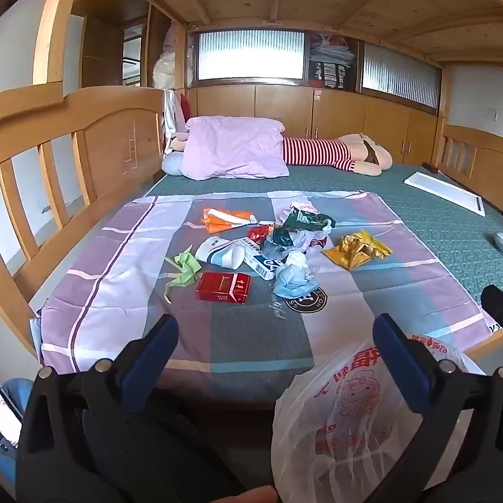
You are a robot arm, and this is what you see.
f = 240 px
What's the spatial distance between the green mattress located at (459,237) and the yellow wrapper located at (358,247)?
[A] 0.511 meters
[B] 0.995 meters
[A] 0.511 meters
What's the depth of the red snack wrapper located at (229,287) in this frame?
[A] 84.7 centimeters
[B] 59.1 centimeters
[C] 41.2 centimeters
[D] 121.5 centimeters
[C] 41.2 centimeters
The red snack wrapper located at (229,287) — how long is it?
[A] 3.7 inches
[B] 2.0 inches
[A] 3.7 inches
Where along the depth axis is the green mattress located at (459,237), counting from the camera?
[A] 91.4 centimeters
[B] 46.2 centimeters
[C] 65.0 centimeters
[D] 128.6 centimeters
[C] 65.0 centimeters
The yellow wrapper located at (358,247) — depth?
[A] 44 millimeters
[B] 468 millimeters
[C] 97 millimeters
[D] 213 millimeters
[B] 468 millimeters
